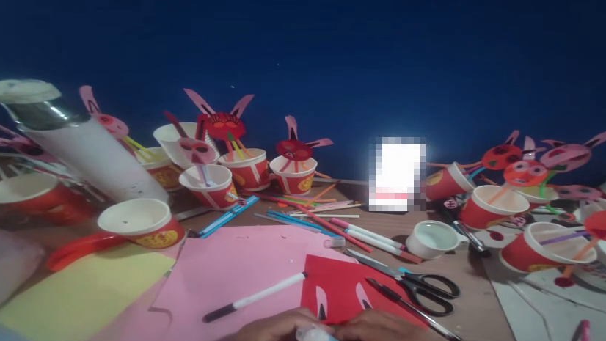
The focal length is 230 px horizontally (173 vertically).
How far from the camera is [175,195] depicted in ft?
1.508

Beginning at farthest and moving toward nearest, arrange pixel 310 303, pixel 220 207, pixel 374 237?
pixel 220 207 > pixel 374 237 > pixel 310 303

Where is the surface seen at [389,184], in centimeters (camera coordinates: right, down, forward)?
(16.8, 3.5, 42.8)

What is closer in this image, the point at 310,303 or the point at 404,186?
the point at 310,303

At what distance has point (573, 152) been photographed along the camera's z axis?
0.279 m

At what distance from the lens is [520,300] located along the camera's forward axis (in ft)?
0.765

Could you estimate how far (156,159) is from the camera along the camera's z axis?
0.436 m

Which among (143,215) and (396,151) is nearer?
(143,215)

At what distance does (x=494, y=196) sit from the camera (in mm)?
325

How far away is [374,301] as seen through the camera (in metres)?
0.251

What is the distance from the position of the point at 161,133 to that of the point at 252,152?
5.18 inches

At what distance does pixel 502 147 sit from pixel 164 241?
20.73 inches

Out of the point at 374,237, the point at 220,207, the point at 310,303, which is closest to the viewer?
the point at 310,303

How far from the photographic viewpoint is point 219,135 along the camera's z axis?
0.411m

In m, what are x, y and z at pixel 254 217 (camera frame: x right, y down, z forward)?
(-0.083, 0.109, 0.402)

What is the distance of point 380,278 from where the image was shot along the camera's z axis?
277 mm

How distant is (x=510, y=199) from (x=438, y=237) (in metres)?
0.150

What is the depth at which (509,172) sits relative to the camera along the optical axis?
32.6cm

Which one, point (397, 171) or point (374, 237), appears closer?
point (374, 237)

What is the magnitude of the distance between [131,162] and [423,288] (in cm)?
47.2

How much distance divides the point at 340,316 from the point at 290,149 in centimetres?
30.7

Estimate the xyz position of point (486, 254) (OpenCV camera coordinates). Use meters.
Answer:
(0.285, 0.169, 0.296)

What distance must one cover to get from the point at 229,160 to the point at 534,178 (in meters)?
0.496
